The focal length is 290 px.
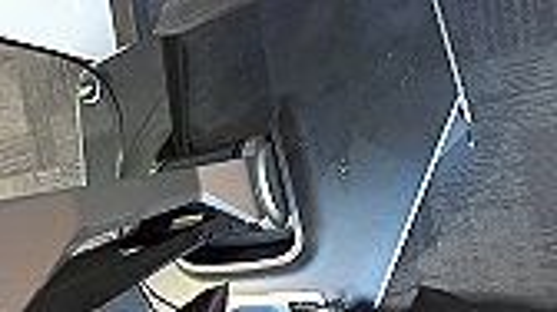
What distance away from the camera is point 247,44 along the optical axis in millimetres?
495

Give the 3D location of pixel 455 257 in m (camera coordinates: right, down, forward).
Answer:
(0.395, 0.210, 0.612)

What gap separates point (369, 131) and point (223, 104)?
247 millimetres

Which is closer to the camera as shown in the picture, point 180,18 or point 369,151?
point 369,151

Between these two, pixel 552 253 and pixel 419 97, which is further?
pixel 552 253

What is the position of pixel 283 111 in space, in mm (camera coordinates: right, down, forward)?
(19, -70, 425)

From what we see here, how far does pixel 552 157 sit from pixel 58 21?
109.9 centimetres

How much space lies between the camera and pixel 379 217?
37.0 cm

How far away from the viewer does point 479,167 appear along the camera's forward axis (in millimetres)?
586

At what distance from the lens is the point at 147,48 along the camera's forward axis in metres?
0.53

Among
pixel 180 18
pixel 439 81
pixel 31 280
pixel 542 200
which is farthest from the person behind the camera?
pixel 180 18

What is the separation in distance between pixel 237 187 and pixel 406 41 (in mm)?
283

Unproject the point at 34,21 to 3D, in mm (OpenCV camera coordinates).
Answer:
(-525, -305, 639)

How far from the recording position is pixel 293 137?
0.42m

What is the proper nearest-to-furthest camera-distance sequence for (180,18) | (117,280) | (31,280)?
(31,280) → (117,280) → (180,18)

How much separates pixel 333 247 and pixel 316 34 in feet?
0.98

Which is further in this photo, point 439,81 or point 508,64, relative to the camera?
point 508,64

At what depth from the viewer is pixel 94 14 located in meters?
0.77

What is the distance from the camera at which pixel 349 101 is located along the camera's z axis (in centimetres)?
39.1

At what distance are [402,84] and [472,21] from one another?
0.36 metres

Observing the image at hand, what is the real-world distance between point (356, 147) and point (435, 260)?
41.8 cm

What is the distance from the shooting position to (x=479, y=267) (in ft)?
1.96

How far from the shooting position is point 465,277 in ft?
2.00
